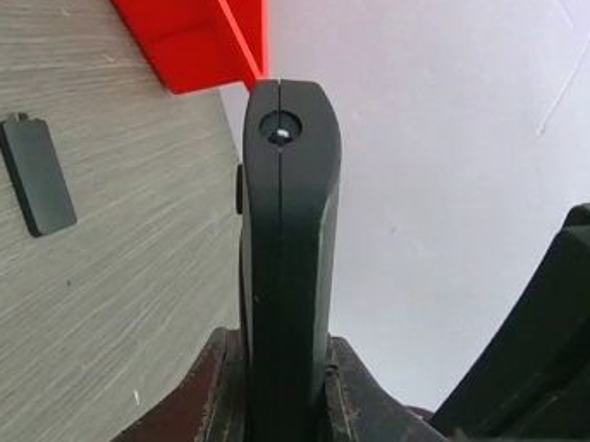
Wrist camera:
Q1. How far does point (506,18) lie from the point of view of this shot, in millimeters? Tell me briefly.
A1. Roughly 688 millimeters.

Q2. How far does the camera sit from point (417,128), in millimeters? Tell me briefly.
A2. Point (417,128) sits about 728 millimeters away.

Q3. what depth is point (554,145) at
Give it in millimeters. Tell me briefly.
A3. The camera is 709 millimeters from point (554,145).

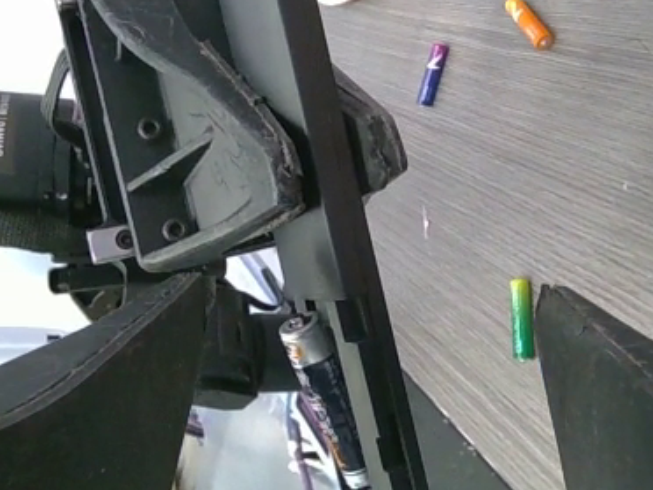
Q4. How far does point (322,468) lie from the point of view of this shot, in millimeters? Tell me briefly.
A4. Roughly 566 millimeters.

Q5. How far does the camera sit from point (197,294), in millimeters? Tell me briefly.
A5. Point (197,294) sits about 151 millimeters away.

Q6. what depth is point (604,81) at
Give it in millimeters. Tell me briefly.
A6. The camera is 327 millimeters from point (604,81).

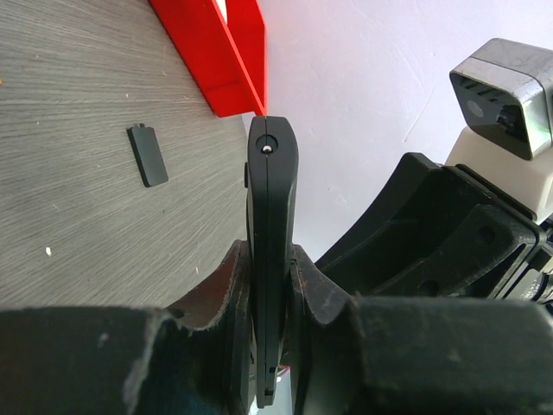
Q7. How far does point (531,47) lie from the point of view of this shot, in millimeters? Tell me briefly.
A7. Roughly 133 millimeters.

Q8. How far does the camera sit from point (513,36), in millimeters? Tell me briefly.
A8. Point (513,36) sits about 607 millimeters away.

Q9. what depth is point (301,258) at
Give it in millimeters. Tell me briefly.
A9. The camera is 120 millimeters from point (301,258).

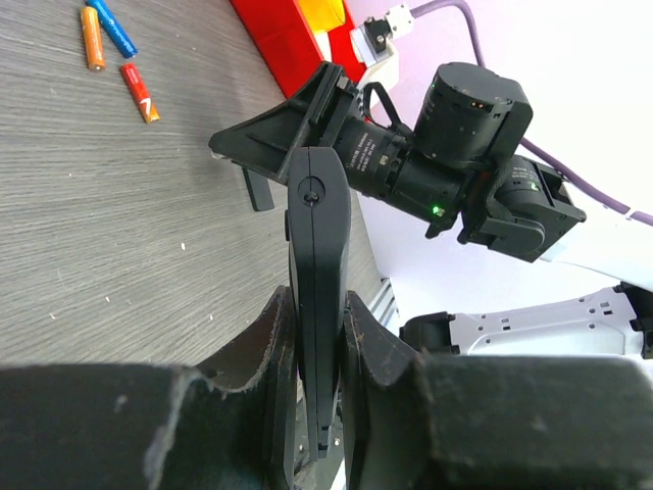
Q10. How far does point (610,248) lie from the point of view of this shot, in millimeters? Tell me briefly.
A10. Roughly 334 millimeters.

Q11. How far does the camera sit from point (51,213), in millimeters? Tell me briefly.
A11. Point (51,213) sits about 223 millimeters away.

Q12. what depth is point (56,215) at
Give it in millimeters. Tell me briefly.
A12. The camera is 225 millimeters from point (56,215).

